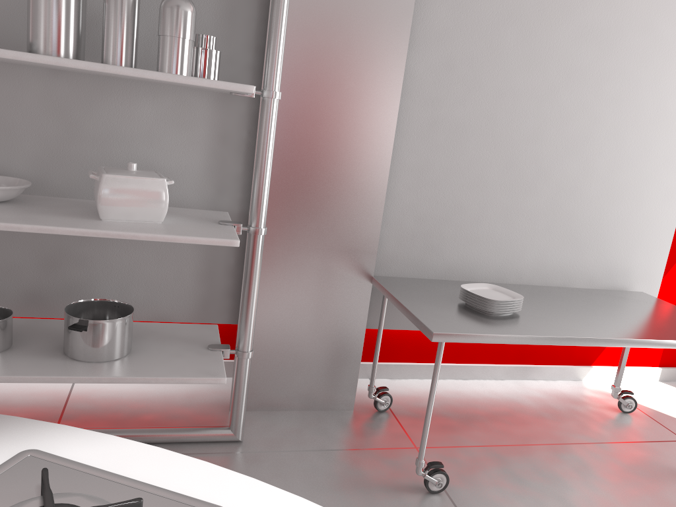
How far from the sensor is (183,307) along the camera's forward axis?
8.50 feet

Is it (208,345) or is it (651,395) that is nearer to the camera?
(208,345)

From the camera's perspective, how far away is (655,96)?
9.61 ft

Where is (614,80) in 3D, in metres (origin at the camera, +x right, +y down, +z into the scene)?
(1.35, -0.84, 2.85)

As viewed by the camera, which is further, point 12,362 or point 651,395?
point 651,395

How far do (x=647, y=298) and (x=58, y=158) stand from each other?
2.85m

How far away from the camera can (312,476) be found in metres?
2.29

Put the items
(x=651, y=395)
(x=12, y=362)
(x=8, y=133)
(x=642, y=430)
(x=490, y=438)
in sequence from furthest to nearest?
(x=651, y=395) > (x=642, y=430) > (x=490, y=438) > (x=8, y=133) > (x=12, y=362)

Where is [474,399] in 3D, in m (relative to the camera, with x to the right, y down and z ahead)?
(0.74, 0.79, 3.16)

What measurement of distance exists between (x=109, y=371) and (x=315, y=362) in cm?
99

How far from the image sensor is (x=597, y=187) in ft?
9.76

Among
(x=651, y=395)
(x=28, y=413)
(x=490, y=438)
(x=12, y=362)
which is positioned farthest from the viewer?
(x=651, y=395)

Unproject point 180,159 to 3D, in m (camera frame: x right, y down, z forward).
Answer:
(-0.65, -0.39, 2.43)

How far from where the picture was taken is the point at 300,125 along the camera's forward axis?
8.04 ft

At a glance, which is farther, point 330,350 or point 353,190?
point 330,350

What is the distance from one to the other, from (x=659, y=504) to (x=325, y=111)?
2139 mm

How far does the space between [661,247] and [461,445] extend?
62.1 inches

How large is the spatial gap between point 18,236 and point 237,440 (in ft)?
3.99

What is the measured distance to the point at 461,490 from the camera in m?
2.33

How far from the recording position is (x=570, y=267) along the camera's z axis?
10.0 ft

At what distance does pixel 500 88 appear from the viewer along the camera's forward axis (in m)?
2.71

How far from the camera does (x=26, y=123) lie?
226cm

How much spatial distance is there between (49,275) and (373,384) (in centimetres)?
151
